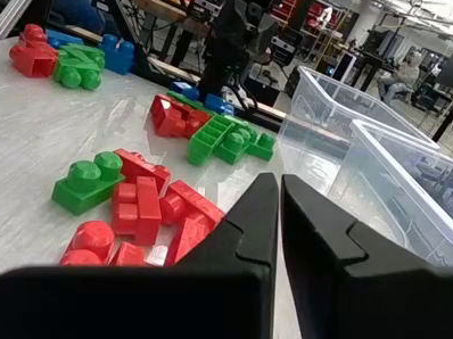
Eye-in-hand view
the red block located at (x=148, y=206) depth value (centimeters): 33
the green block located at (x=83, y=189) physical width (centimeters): 4
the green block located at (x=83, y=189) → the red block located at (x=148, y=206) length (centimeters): 6
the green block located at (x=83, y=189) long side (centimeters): 7
